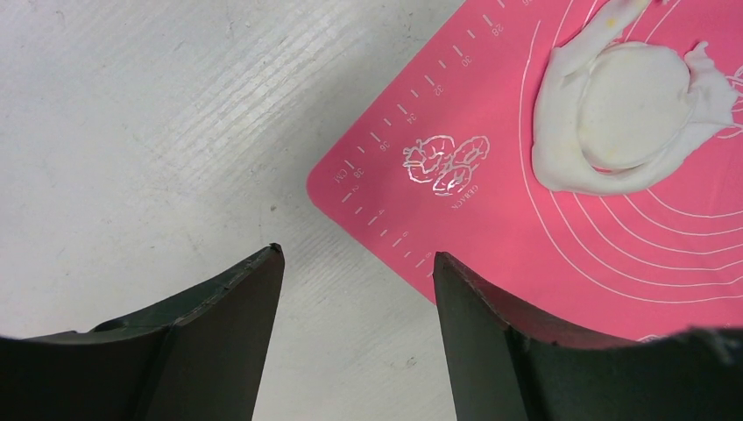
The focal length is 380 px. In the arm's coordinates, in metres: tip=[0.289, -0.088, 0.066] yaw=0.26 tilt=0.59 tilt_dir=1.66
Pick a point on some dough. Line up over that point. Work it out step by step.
Dough: at (635, 104)
Where the gripper would land: (349, 215)
Error right in the image ≈ 0.145 m
Error up in the image ≈ 0.058 m
Image right, in the arm's axes = (cos(yaw), sin(yaw)) = (cos(0.26), sin(0.26)) = (0.966, 0.257)
Image up, in the arm's axes = (-sin(yaw), cos(yaw)) = (-0.257, 0.966)
Move = error right × image right + error up × image up = 0.145 × (0.966, 0.257) + 0.058 × (-0.257, 0.966) = (0.125, 0.093) m
Goal = tip + move = (0.289, -0.088) + (0.125, 0.093) = (0.414, 0.005) m
Distance to move = √(0.125² + 0.093²) = 0.156 m
Lined up before moving (within 0.02 m)? 0.156 ≥ 0.02, so no
